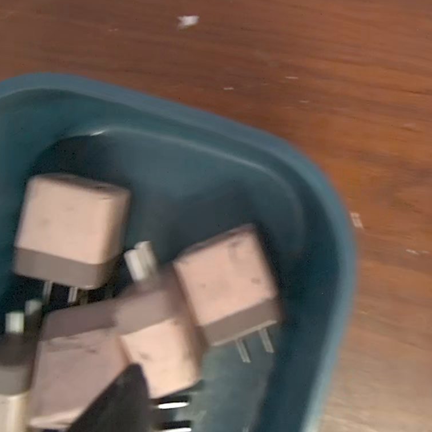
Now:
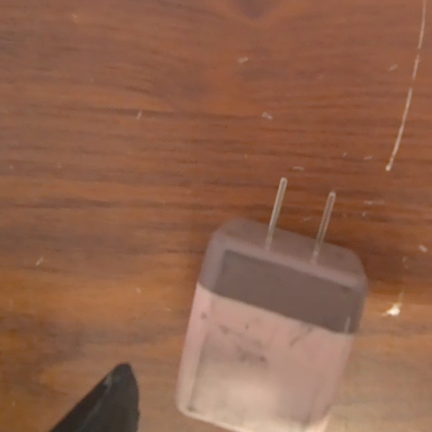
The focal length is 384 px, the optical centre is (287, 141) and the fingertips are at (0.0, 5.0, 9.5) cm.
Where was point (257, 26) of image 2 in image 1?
out of view
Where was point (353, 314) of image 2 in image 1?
out of view
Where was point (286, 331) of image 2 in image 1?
out of view
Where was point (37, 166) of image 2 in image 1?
[417, 68]
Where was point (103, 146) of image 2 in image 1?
out of view
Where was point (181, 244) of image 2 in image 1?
out of view
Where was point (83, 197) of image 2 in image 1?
out of view
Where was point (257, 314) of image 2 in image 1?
out of view
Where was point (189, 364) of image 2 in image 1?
out of view
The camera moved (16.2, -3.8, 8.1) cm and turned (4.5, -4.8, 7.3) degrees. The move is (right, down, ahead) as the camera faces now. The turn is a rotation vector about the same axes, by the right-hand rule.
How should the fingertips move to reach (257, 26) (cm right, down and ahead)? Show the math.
Match in image 1: out of view, so can't triangulate
Depth by eye: about 11.9 cm
Right of the camera: about -0.9 cm
Down from the camera: about -3.3 cm
Offset = (right, down, depth) - fingertips = (-0.9, -3.3, 11.9) - (0.0, 5.0, 9.5) = (-0.9, -8.3, 2.4) cm
If I closed now, would that point be between the fingertips? no
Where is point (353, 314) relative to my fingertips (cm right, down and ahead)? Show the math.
Match in image 1: out of view, so can't triangulate
Depth by eye: about 9.4 cm
Right of the camera: about 1.6 cm
Down from the camera: about 4.0 cm
Offset = (right, down, depth) - fingertips = (1.6, 4.0, 9.4) - (0.0, 5.0, 9.5) = (1.6, -1.0, -0.1) cm
If I closed now, would that point be between the fingertips? yes
